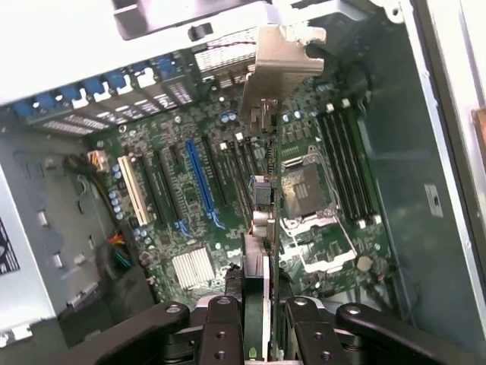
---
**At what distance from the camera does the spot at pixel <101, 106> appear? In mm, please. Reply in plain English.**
The image puts the spot at pixel <101, 106> at a depth of 277 mm.

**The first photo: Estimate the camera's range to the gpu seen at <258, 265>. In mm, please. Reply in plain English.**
From the lens, the gpu seen at <258, 265> is about 134 mm away.

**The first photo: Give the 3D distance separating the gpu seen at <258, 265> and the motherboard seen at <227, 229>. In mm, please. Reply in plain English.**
Taking depth into account, the gpu seen at <258, 265> and the motherboard seen at <227, 229> are 243 mm apart.

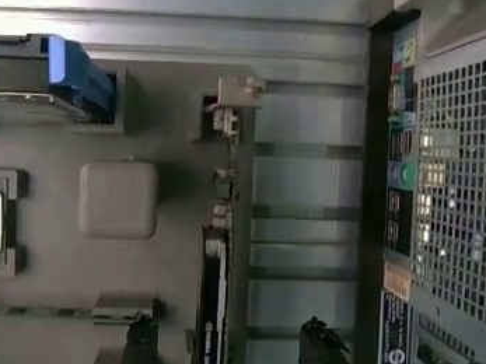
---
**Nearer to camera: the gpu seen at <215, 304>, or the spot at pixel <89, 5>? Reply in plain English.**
Looking at the gpu seen at <215, 304> and the spot at pixel <89, 5>, what sits nearer the lens is the gpu seen at <215, 304>.

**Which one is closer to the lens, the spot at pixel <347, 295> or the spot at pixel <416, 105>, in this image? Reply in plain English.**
Measured from the camera, the closer of the spot at pixel <347, 295> and the spot at pixel <416, 105> is the spot at pixel <416, 105>.

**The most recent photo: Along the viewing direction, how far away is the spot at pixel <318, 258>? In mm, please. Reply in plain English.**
The spot at pixel <318, 258> sits 364 mm from the camera.

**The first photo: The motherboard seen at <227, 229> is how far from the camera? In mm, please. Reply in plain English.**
The motherboard seen at <227, 229> lies at roughly 375 mm from the camera.

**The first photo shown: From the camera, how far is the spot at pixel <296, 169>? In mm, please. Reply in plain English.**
The distance from the camera to the spot at pixel <296, 169> comes out to 372 mm.

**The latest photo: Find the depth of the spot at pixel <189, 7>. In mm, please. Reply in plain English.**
The spot at pixel <189, 7> appears at a camera distance of 347 mm.

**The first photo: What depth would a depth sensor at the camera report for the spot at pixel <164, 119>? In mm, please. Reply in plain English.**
Along the camera's viewing axis, the spot at pixel <164, 119> is 367 mm out.

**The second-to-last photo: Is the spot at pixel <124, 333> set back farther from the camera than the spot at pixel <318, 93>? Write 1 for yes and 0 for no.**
0

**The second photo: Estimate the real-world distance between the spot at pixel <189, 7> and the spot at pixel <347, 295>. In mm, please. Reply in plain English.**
In the real scene, the spot at pixel <189, 7> and the spot at pixel <347, 295> are separated by 212 mm, point to point.

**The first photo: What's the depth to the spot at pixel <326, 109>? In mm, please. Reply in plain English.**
Seen from the camera, the spot at pixel <326, 109> lies at a depth of 355 mm.

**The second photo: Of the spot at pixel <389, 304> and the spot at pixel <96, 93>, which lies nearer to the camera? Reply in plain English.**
Looking at the spot at pixel <389, 304> and the spot at pixel <96, 93>, what sits nearer the lens is the spot at pixel <96, 93>.

